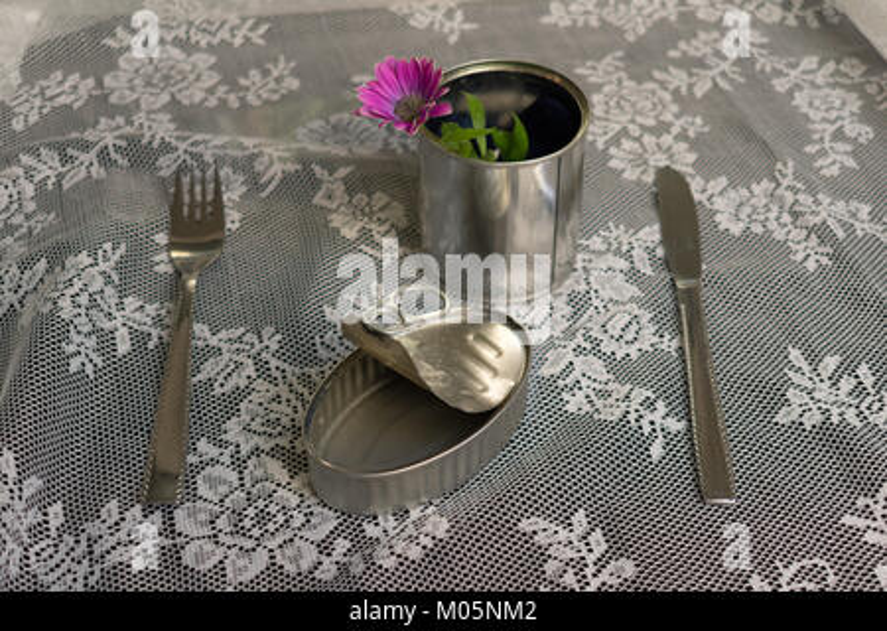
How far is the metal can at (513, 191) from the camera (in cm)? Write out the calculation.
Edges: (529, 62), (529, 274)
Physical size parallel to the image plane ≈ 12.5 cm
Apparent size = 274 − 62 = 212 px
Focal length ≈ 1070 px
Depth = focal length × physical size ÷ apparent size = 1070 × 12.5 ÷ 212 = 63.1 cm
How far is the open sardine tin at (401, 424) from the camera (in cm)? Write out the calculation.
Edges: (304, 417), (522, 417)
Physical size parallel to the image plane ≈ 11.0 cm
Apparent size = 522 − 304 = 218 px
Depth = focal length × physical size ÷ apparent size = 1070 × 11.0 ÷ 218 = 54.0 cm
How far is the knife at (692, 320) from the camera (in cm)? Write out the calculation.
Edges: (669, 167), (722, 504)
Physical size parallel to the image plane ≈ 19.9 cm
Apparent size = √((722 − 669)² + (504 − 167)²) = 341 px
Depth = focal length × physical size ÷ apparent size = 1070 × 19.9 ÷ 341 = 62.4 cm
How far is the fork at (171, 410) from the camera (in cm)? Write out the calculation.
Edges: (201, 169), (171, 504)
Physical size parallel to the image plane ≈ 19.6 cm
Apparent size = √((201 − 171)² + (504 − 169)²) = 336 px
Depth = focal length × physical size ÷ apparent size = 1070 × 19.6 ÷ 336 = 62.4 cm
